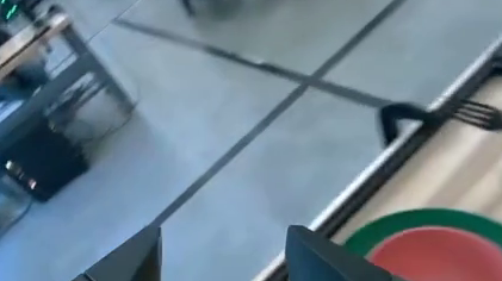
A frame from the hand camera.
Q1. tcp to the small round red plastic bowl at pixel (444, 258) along the approach axis, how far
Give it in centimetres. A rough figure will do. Tell me briefly.
A1. Close to 28 cm.

Q2. Which way, up or down in its own camera frame, should the end effector shift to point directly at the small round red plastic bowl? Tell me briefly.
A2. Camera frame says down.

Q3. What's the sideways correction so the jaws line up with the small round red plastic bowl, in centimetres? A rough figure will do. Tell me briefly.
A3. 27 cm right or so.

